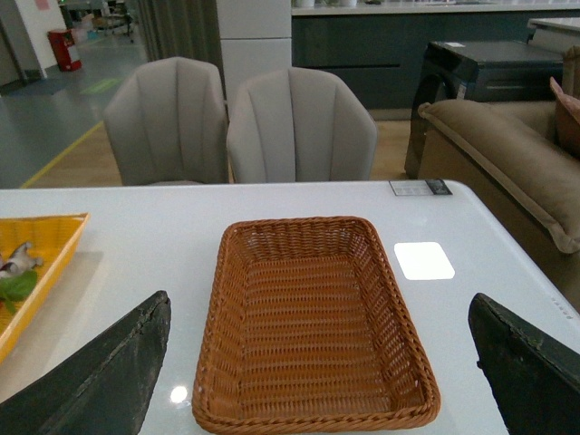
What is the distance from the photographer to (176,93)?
132.2cm

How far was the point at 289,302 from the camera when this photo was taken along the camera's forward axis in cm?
53.2

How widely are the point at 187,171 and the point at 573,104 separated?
1.386 m

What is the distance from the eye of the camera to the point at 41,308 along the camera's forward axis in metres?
0.540

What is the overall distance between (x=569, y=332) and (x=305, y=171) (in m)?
0.801

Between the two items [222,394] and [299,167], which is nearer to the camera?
[222,394]

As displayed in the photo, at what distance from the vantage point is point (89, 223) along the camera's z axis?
73.0 cm

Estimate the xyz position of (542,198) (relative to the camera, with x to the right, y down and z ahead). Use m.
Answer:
(0.684, -0.061, 0.967)

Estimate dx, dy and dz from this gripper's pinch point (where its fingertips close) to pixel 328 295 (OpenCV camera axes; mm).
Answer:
(50, 89, 441)

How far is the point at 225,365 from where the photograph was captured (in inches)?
16.37

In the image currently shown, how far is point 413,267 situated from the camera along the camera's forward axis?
0.611 m

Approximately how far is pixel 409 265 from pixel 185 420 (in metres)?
0.413

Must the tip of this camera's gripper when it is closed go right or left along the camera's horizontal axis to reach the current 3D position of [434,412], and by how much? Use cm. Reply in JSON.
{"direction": "right", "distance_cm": 12.9}

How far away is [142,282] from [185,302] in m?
0.094

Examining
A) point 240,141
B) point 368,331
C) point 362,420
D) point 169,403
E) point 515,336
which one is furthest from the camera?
point 240,141

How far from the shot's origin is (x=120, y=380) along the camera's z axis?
7.4 centimetres

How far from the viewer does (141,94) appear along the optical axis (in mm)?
1336

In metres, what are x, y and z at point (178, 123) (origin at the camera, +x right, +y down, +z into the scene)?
(-0.423, -0.374, 1.374)

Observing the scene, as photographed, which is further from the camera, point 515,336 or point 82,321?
point 82,321

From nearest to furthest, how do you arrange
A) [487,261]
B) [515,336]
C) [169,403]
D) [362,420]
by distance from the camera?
[515,336] → [362,420] → [169,403] → [487,261]

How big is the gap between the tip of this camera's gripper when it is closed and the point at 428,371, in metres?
0.334

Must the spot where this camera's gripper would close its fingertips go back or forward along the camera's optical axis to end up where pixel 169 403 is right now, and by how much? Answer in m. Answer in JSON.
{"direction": "forward", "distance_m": 0.314}

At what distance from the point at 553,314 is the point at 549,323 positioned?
22mm

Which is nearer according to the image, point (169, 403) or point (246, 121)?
point (169, 403)

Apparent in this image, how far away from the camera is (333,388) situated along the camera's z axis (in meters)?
0.420

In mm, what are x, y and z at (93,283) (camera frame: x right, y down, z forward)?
(-321, 101, 588)

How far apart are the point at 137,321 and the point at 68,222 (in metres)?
0.665
